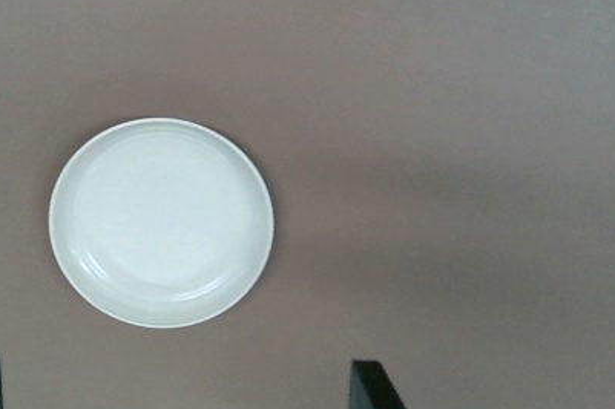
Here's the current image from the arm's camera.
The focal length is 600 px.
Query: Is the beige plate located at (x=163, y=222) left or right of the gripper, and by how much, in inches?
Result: left: 1.5 in
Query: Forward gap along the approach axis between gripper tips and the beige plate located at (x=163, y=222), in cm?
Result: approx. 37.9 cm
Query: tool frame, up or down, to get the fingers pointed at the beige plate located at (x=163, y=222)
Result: down
